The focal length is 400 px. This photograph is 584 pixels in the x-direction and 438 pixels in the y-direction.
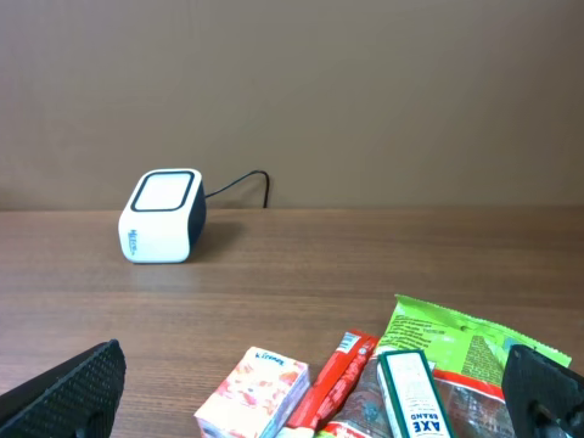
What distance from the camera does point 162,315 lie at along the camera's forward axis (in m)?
0.417

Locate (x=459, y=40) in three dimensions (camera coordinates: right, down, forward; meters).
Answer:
(0.221, -0.235, 0.505)

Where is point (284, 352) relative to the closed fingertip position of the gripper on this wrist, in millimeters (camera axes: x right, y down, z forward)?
(-12, 85, 260)

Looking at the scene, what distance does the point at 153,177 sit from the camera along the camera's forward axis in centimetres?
55.8

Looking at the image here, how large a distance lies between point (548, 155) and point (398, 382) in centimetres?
47.3

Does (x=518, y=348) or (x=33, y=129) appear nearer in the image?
(x=518, y=348)

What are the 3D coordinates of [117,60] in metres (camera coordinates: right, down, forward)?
(-0.254, -0.232, 0.586)

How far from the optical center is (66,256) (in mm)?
551

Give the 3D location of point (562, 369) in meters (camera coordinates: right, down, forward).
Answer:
(0.053, 0.030, 0.074)

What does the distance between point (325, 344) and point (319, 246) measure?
0.182 meters

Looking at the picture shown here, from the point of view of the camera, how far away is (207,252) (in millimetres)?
530

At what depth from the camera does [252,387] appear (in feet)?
0.867

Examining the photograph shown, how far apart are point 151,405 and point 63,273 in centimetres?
27.6

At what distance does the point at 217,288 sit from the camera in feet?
1.484

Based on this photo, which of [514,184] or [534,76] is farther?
[514,184]

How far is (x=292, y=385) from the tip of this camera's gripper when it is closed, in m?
0.189

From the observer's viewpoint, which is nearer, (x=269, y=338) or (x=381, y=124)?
(x=269, y=338)

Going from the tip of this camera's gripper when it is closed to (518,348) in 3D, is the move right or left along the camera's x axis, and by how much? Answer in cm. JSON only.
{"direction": "right", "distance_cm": 4.6}

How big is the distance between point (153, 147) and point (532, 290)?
56.2 centimetres

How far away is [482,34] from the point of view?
49.7 cm

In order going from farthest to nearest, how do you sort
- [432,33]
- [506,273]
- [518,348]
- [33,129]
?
[33,129], [432,33], [506,273], [518,348]

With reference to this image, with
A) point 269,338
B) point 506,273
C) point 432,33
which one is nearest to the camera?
point 269,338

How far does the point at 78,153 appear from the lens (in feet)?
2.175

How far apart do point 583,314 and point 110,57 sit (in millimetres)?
674

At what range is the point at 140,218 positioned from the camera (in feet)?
1.635

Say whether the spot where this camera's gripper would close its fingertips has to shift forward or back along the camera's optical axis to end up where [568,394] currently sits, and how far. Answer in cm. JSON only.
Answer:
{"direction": "back", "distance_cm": 2.6}

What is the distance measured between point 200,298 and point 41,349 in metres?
0.151
